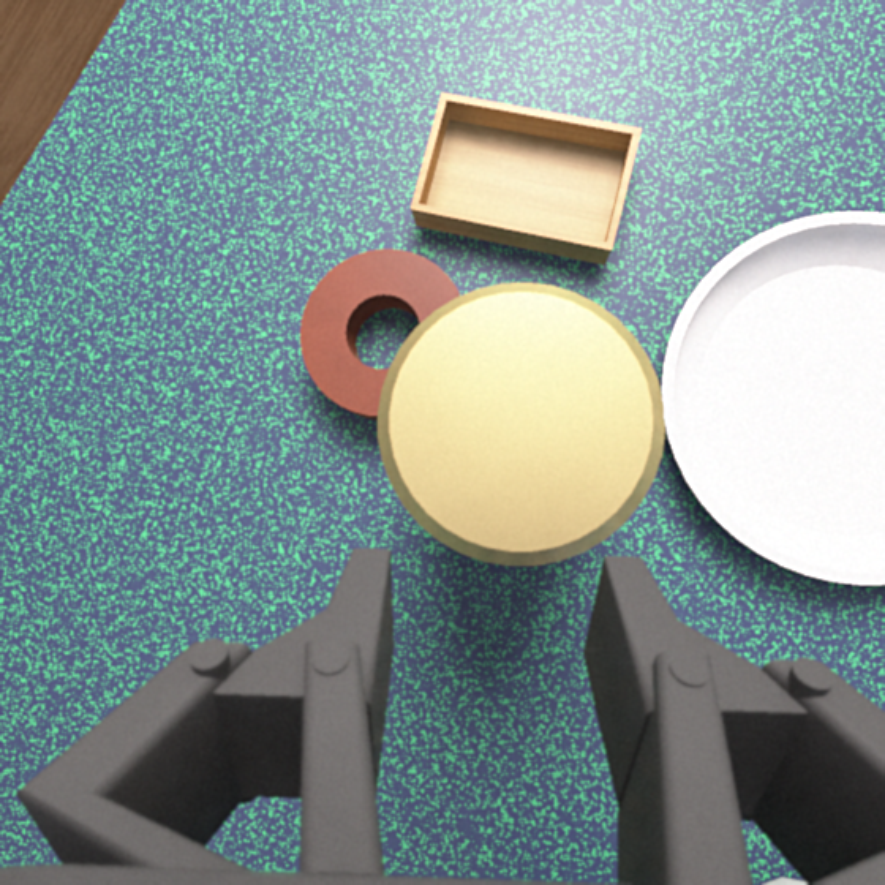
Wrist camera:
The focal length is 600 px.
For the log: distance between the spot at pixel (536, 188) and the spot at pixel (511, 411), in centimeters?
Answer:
~15.8 centimetres.
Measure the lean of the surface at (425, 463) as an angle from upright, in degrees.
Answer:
~90 deg.
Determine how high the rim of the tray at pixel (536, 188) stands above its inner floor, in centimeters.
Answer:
~1.4 centimetres.
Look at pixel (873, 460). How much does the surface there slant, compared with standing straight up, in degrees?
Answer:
~90 deg.
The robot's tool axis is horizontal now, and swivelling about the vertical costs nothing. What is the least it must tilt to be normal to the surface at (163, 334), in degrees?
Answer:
~90 deg.
